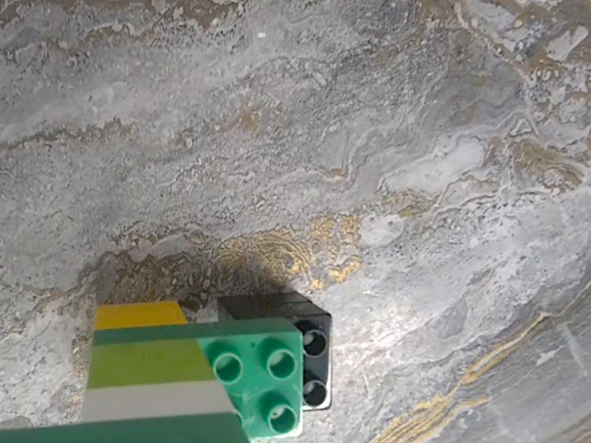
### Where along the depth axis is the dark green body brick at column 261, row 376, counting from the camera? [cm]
19.2cm

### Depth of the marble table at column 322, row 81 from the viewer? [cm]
24.0cm

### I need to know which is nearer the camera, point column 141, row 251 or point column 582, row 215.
Point column 141, row 251

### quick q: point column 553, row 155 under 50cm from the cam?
Yes

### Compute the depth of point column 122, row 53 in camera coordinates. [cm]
21.7cm

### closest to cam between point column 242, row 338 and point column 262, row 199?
Point column 242, row 338

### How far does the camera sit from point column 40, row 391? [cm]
21.5cm

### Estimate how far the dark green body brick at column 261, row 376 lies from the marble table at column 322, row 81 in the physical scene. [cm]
10.7cm

